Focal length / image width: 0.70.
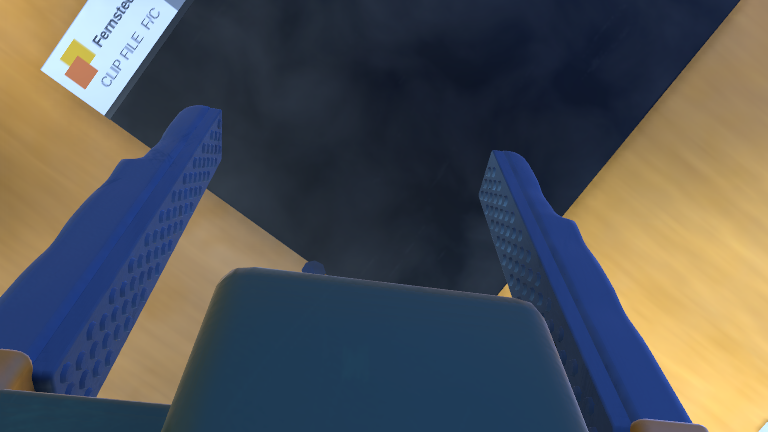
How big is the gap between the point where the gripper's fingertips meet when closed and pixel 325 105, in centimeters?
10.5

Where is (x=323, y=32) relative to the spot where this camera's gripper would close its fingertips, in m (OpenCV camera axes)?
(-0.020, -0.068, 0.091)

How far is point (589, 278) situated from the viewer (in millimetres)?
114

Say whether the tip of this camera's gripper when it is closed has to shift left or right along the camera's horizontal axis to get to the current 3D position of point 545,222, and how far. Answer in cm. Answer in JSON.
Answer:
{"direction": "right", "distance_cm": 4.7}

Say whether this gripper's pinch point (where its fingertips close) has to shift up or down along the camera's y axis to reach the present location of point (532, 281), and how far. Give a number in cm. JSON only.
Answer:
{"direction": "down", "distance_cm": 3.4}

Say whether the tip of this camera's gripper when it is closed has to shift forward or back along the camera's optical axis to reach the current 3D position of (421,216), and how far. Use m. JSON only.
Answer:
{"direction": "forward", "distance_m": 0.110}

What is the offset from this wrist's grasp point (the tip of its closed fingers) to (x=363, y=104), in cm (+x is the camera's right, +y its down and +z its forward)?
(-0.2, -3.5, 9.8)

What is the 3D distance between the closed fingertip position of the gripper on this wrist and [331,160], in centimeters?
10.3

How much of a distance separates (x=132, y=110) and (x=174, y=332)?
0.391ft

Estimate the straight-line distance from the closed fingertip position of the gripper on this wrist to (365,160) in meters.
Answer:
0.103

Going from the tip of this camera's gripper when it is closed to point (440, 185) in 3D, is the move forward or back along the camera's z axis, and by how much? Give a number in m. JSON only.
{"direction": "forward", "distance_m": 0.108}

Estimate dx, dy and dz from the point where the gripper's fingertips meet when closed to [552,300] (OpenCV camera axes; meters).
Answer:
(0.043, 0.036, -0.057)

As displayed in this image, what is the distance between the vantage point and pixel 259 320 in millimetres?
44

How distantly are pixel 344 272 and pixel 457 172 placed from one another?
0.253 ft

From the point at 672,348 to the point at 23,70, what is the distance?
14.63 inches

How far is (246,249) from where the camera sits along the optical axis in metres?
0.289

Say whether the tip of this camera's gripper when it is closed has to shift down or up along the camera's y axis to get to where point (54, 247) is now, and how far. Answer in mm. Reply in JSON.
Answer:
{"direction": "down", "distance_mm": 25}

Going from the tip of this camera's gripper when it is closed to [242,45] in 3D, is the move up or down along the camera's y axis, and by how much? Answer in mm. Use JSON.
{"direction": "up", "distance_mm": 61}

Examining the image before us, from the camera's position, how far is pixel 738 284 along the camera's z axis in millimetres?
292

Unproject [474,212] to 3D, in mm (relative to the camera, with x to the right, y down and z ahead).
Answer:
(46, -2, 279)
